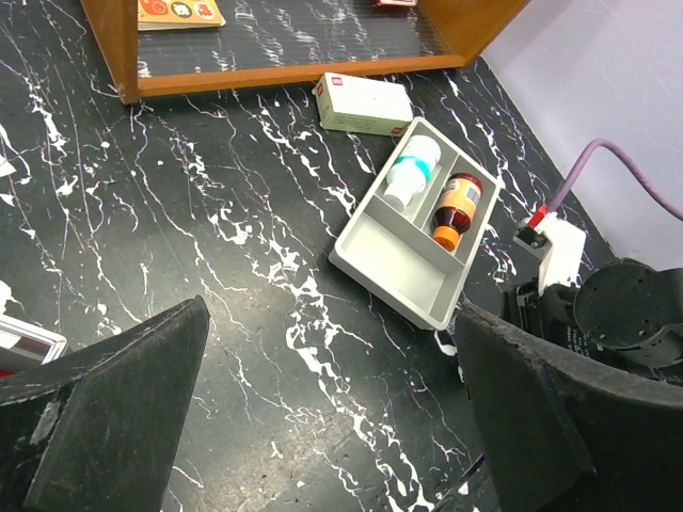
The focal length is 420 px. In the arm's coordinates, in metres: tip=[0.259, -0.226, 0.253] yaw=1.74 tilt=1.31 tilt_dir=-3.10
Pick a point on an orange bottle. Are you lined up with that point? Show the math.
Orange bottle: at (456, 207)
Going straight down, the gripper lands at: (209, 383)
Gap right in the picture ≈ 0.242 m
Gap up in the picture ≈ 0.203 m
Picture right, in the arm's axes = (cos(yaw), sin(yaw)) = (cos(1.74), sin(1.74)) = (-0.168, 0.986)
Picture up, in the arm's axes = (-sin(yaw), cos(yaw)) = (-0.986, -0.168)
Move = gap right × picture right + gap up × picture up = 0.242 × (-0.168, 0.986) + 0.203 × (-0.986, -0.168) = (-0.241, 0.205) m
New position = tip + move = (0.259, -0.226) + (-0.241, 0.205) = (0.018, -0.021) m
Length of the move = √((-0.241)² + 0.205²) = 0.316 m
Lined up (within 0.02 m)? 0.316 ≥ 0.02, so no
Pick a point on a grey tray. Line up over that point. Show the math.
Grey tray: at (385, 248)
Going straight down, the gripper lands at: (209, 383)
Gap right in the picture ≈ 0.173 m
Gap up in the picture ≈ 0.156 m
Picture right, in the arm's axes = (cos(yaw), sin(yaw)) = (cos(1.74), sin(1.74)) = (-0.168, 0.986)
Picture up, in the arm's axes = (-sin(yaw), cos(yaw)) = (-0.986, -0.168)
Move = gap right × picture right + gap up × picture up = 0.173 × (-0.168, 0.986) + 0.156 × (-0.986, -0.168) = (-0.183, 0.144) m
New position = tip + move = (0.259, -0.226) + (-0.183, 0.144) = (0.076, -0.082) m
Length of the move = √((-0.183)² + 0.144²) = 0.233 m
Lined up already (within 0.02 m)? 0.233 ≥ 0.02, so no
